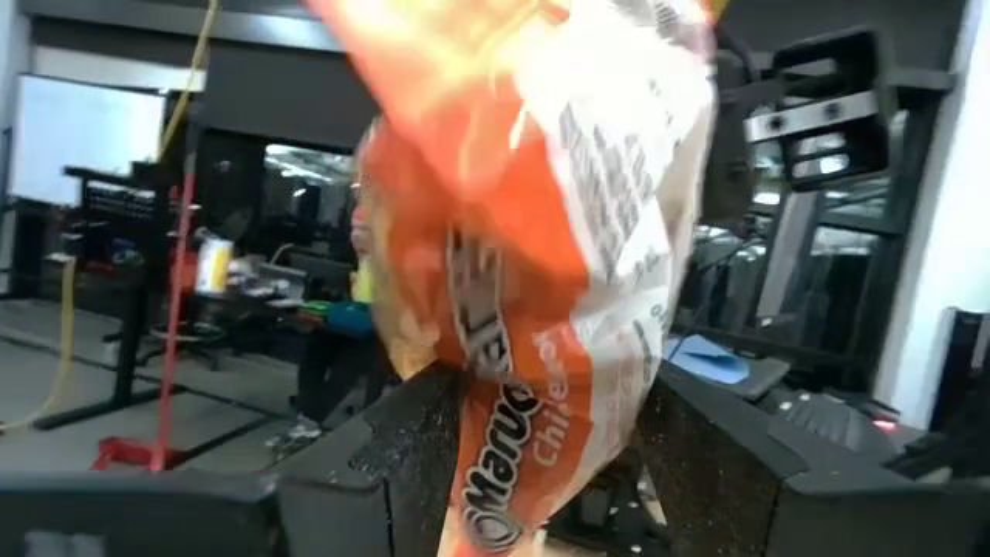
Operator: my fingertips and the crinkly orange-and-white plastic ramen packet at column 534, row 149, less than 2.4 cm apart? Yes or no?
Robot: No.
